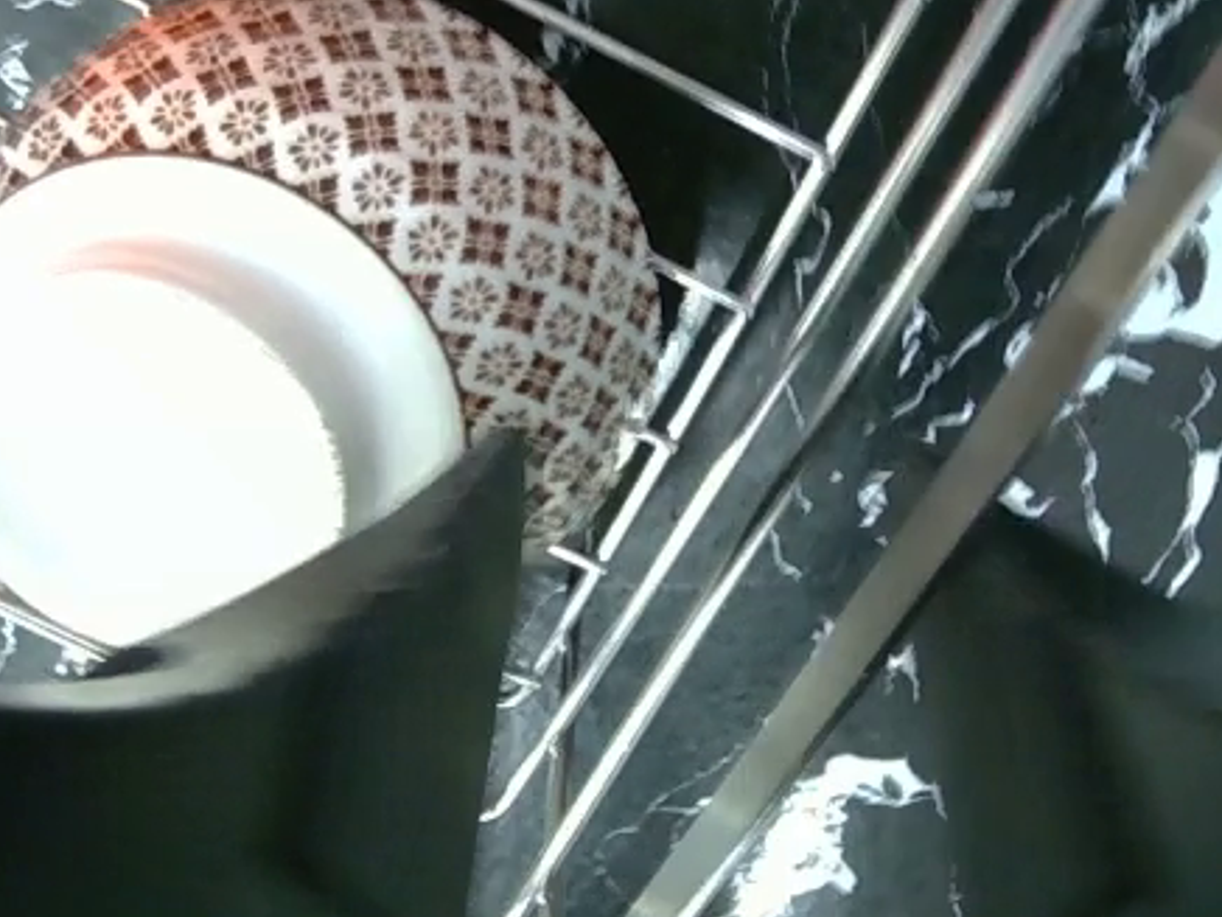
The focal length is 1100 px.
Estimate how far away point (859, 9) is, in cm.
19.4
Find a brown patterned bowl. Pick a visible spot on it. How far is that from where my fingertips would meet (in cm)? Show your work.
Where the fingertips would meet: at (698, 458), depth ≈ 14.9 cm
Brown patterned bowl: at (348, 91), depth ≈ 14.5 cm
Forward = object depth - fingertip depth = 14.5 - 14.9 = -0.4 cm
Right of the fingertips ≈ -4.6 cm
Down from the fingertips ≈ -4.9 cm
Distance = √(forward² + right² + down²) = √((-0.4)² + (-4.6)² + (-4.9)²) = 6.7 cm
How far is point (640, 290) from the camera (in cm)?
17.1
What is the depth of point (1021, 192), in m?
0.20
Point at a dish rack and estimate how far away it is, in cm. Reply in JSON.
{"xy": [1066, 29], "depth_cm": 19.2}
